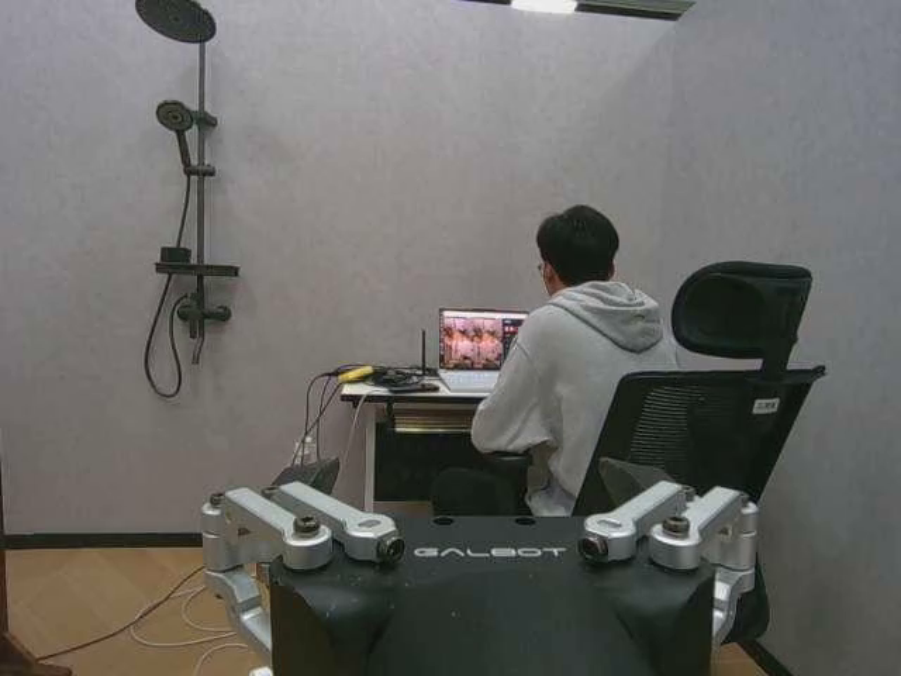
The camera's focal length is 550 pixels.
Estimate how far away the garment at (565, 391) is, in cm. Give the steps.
True size ~ 43.7 cm
Endpoints: (523, 451), (639, 290)
Size in the image = sqrt((639 - 523)**2 + (451 - 290)**2) = 198 px
Depth = focal length * true size / size in the image = 550 * 43.7 / 198 = 121.4 cm
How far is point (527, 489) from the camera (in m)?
1.281
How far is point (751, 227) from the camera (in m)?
1.681
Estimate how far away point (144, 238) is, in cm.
204.9
